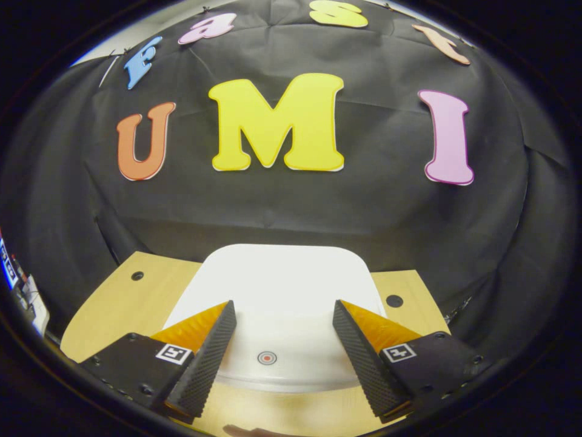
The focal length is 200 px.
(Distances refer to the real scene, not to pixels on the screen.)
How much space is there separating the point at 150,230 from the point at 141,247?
17.6 cm

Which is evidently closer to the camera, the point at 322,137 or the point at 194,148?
the point at 322,137

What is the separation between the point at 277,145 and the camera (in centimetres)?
45.5

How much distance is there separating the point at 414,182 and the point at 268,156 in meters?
0.386

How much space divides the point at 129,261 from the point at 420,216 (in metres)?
1.096

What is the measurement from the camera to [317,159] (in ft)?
1.498

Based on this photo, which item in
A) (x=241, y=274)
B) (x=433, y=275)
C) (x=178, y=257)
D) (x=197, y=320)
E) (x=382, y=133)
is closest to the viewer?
(x=197, y=320)

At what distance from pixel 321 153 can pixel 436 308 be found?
611 millimetres

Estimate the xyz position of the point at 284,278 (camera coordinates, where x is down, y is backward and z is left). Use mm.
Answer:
(83, -227, 8)

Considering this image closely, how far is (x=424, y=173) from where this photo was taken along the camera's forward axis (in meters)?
0.398

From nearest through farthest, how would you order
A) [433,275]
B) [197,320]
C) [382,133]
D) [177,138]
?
[197,320] → [382,133] → [177,138] → [433,275]

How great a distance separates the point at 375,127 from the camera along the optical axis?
1.290 feet

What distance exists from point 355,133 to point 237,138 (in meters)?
0.298

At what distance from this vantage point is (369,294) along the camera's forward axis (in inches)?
7.42

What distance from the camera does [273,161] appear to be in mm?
475

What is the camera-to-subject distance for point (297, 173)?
484 millimetres

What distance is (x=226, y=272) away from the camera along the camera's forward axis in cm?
22.7

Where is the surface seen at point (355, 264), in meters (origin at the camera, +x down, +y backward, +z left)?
(0.066, -0.232, -0.083)

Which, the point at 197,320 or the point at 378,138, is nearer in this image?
the point at 197,320

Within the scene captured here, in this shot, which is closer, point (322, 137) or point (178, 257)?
point (322, 137)

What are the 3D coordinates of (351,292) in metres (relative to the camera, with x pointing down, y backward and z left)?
(0.097, -0.202, -0.071)

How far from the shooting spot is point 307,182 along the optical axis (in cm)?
48.9

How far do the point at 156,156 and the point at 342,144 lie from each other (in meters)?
0.566
